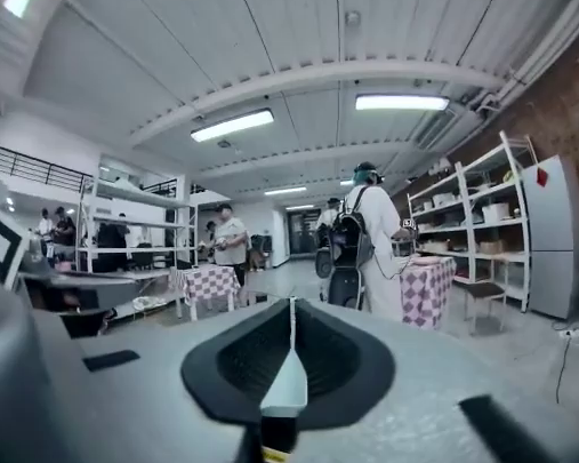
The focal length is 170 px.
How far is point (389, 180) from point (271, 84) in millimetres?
4320

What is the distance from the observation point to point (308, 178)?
500.4cm

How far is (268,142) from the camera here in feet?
9.871

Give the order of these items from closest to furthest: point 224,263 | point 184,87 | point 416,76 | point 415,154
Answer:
point 416,76, point 184,87, point 224,263, point 415,154

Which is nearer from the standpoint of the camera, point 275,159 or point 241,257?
point 241,257

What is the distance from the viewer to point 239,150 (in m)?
2.764

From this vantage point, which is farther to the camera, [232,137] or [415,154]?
[415,154]

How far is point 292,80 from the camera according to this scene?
1445 mm

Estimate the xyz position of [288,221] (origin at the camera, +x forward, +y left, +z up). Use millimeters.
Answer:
(5989, 40, 357)

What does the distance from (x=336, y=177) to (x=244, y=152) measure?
112.74 inches

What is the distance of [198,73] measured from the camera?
1341 millimetres

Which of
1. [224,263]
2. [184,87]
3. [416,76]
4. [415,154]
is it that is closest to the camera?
[416,76]

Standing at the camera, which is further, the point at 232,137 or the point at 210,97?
the point at 232,137

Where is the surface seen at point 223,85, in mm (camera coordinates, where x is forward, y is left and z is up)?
(1583, 810, 1741)

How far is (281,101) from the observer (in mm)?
1962

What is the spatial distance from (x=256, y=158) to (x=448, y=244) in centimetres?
433.4

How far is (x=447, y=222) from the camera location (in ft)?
8.226

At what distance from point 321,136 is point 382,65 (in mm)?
1730

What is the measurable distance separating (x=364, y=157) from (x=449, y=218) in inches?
90.65

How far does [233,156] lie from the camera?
3.414 metres

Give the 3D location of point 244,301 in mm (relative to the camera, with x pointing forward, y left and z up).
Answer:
(2491, 669, -1058)

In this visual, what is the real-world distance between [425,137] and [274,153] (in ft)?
9.890

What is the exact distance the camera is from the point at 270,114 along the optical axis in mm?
1774
